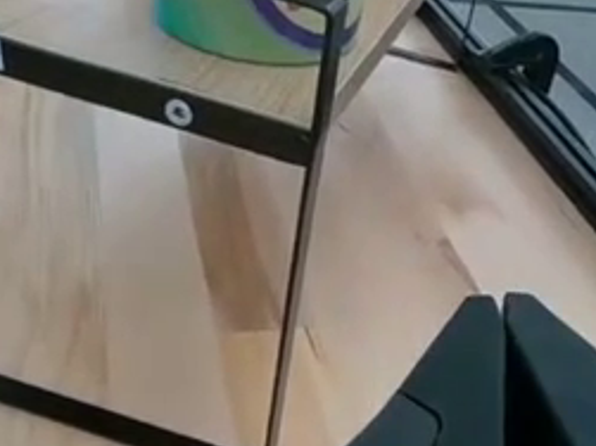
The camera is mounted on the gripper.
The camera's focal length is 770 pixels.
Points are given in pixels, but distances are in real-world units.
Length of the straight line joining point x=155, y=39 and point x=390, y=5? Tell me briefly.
3.8 in or so.
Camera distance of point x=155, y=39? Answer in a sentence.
That's 8.9 in.
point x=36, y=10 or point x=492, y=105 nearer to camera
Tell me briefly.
Point x=36, y=10, it seems.
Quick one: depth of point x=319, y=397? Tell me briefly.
12.6 in from the camera.
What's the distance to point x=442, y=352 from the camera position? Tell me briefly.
Roughly 3.3 in.
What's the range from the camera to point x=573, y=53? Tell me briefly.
About 104.0 in.
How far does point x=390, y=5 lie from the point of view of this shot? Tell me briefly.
About 11.2 in from the camera.
